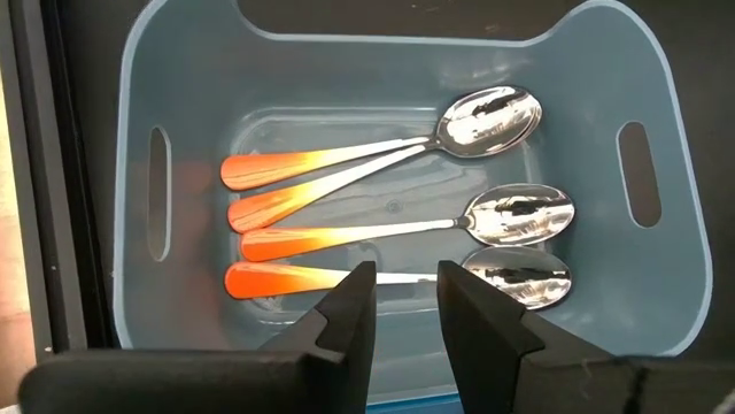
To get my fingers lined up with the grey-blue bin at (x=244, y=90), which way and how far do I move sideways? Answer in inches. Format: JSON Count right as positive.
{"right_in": -3}
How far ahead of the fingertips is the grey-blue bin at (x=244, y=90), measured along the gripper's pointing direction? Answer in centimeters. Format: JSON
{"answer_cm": 9}
